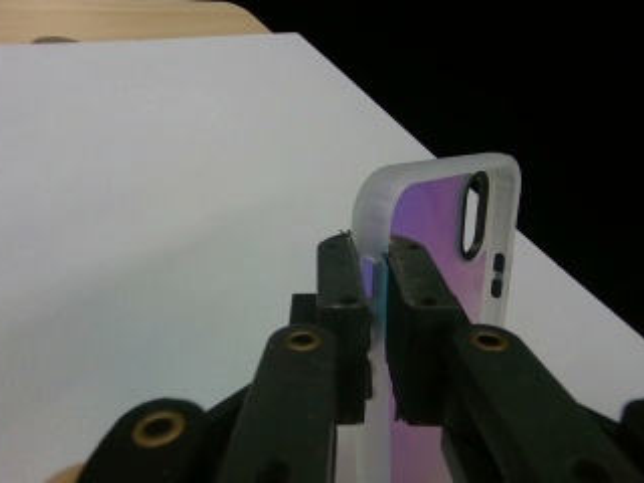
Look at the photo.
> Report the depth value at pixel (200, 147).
~31.1 cm
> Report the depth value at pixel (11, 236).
~21.3 cm
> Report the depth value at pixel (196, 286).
~24.1 cm
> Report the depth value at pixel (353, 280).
~9.0 cm
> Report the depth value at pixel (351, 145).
~40.6 cm
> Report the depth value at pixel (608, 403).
~33.9 cm
